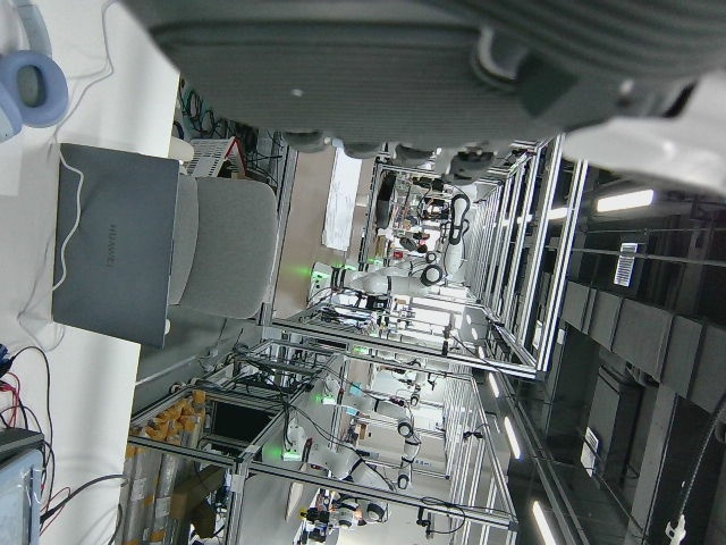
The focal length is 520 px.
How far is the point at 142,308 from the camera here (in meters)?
0.880

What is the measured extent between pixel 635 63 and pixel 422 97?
0.122 feet

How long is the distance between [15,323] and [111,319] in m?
0.141

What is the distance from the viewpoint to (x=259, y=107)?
4.31 inches

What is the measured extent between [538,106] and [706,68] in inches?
0.99

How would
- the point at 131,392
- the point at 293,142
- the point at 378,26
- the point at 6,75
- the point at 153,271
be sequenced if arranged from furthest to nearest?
1. the point at 131,392
2. the point at 153,271
3. the point at 6,75
4. the point at 293,142
5. the point at 378,26

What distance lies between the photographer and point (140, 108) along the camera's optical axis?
0.989 meters

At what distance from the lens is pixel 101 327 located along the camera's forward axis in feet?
2.931

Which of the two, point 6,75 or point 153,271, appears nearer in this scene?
point 6,75

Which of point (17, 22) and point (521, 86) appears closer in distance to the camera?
point (521, 86)

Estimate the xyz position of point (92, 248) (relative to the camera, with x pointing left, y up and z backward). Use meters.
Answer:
(0.458, 0.037, -0.881)

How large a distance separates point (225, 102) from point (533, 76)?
6.2cm

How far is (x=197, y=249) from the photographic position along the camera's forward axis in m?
1.272

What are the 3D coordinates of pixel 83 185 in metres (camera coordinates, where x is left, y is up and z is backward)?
(0.470, 0.141, -0.875)

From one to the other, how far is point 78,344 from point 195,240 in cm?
40.1

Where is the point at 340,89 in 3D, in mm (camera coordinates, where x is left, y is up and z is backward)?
(5, 34, -99)

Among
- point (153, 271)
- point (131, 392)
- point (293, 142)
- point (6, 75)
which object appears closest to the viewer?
point (293, 142)

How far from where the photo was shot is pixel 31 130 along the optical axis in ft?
2.660

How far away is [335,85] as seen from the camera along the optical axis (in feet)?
0.322

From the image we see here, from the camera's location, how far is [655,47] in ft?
0.240

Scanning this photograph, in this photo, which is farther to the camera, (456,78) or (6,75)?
(6,75)

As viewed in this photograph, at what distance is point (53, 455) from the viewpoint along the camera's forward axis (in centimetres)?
94.6
